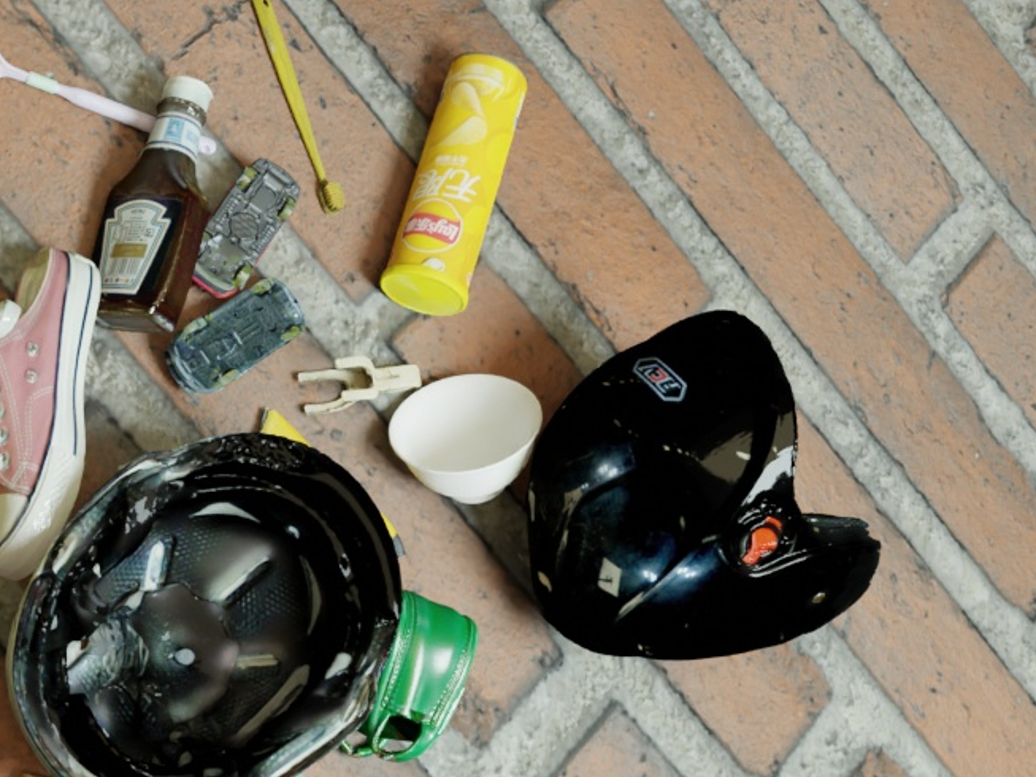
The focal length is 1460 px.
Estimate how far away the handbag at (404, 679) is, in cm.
103.8
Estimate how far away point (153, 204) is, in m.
1.051
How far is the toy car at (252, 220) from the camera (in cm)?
111.1
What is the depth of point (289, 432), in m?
1.105
